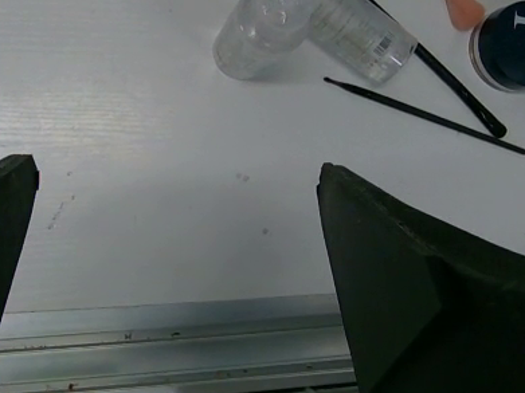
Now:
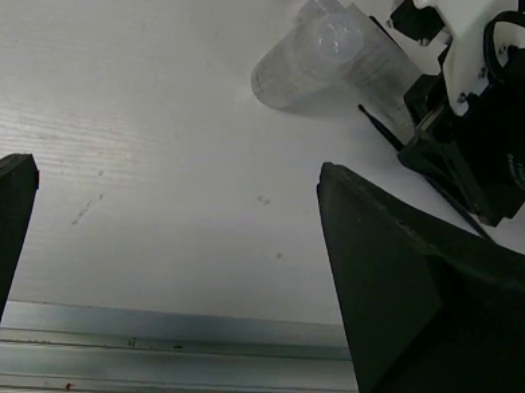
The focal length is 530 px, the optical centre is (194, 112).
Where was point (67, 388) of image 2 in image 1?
[70, 389]
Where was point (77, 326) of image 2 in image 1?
[70, 328]
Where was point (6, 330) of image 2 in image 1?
[0, 342]
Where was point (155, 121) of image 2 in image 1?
[118, 111]
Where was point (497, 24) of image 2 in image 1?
moved
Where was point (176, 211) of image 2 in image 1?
[153, 200]
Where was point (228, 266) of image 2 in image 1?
[215, 249]
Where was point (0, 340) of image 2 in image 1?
out of view
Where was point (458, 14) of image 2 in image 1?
moved
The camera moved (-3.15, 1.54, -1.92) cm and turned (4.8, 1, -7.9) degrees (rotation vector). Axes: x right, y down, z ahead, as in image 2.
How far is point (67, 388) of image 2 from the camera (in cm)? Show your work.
Same point in image 1: (70, 389)
Lens distortion: small
With the camera's turn undone = (70, 389) rotated by (-4.8, -1, 7.9) degrees = (12, 428)
Disparity in x = 12 - 67 = -55 px
Pixels from centre = 12 - 194 = -182 px
Depth = (focal length × move right - pixels from centre × move ahead) / disparity = (530 × (-3.15) - (-182) × (-1.92)) / (-55) = (-1669.5 - 349.44) / (-55) = -2018.94 / (-55) = 36.7 cm
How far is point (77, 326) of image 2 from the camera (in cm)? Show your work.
Same point in image 1: (70, 328)
Lens distortion: small
With the camera's turn undone = (70, 328) rotated by (-4.8, -1, 7.9) degrees = (22, 362)
Disparity in x = 22 - 77 = -55 px
Pixels from centre = 22 - 194 = -172 px
Depth = (focal length × move right - pixels from centre × move ahead) / disparity = (530 × (-3.15) - (-172) × (-1.92)) / (-55) = (-1669.5 - 330.24) / (-55) = -1999.74 / (-55) = 36.4 cm
